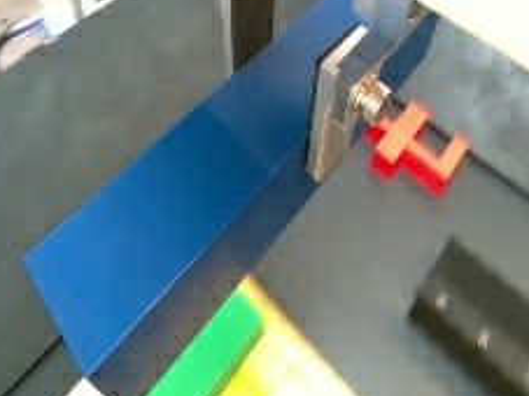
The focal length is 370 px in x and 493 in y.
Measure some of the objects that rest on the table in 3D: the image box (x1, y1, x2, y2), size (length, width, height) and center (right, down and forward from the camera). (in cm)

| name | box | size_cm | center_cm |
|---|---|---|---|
| red plastic part | [366, 102, 468, 196] | [13.5, 9.5, 3.2] | [21.6, -5.8, 52.6] |

